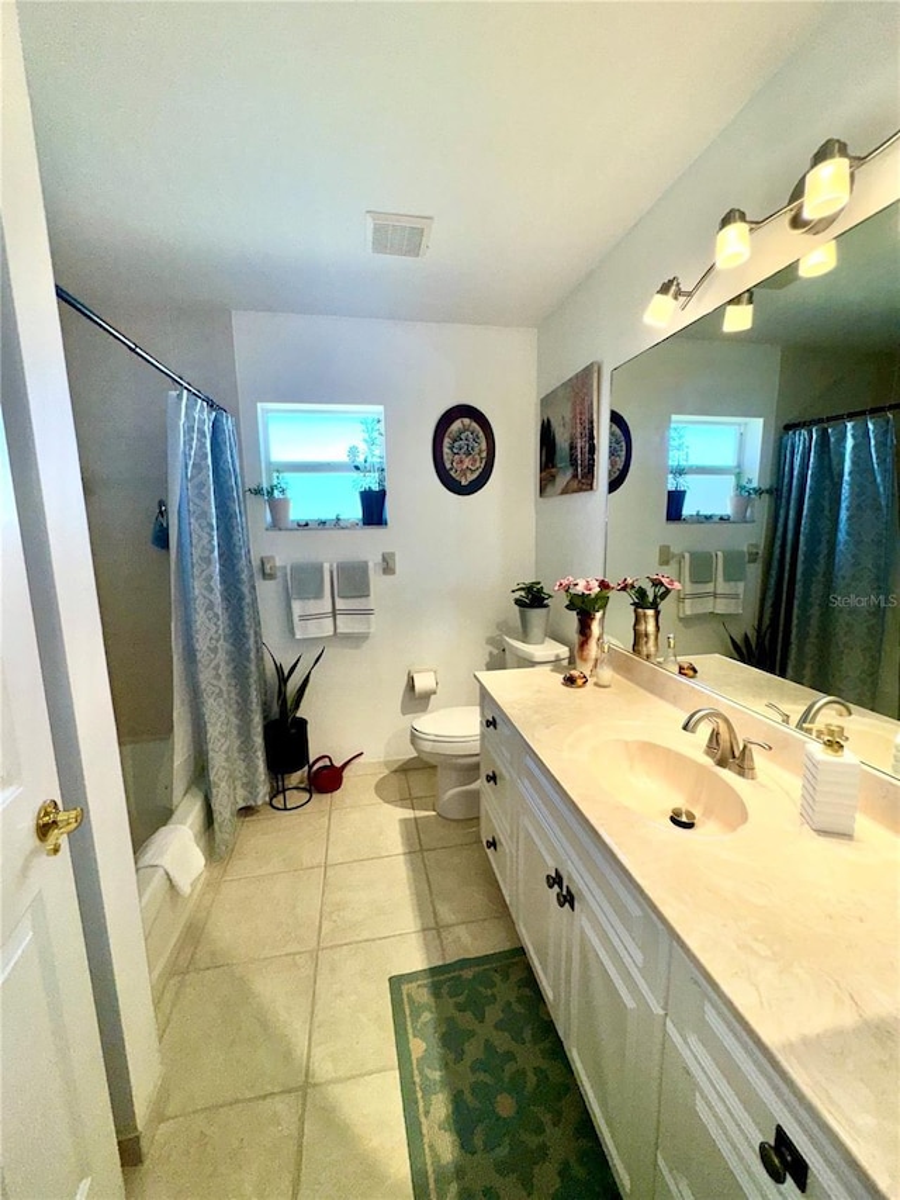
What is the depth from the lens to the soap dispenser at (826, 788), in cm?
83.0
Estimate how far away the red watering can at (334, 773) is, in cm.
239.5
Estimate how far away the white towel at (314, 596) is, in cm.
232.8
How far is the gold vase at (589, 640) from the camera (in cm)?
172.8
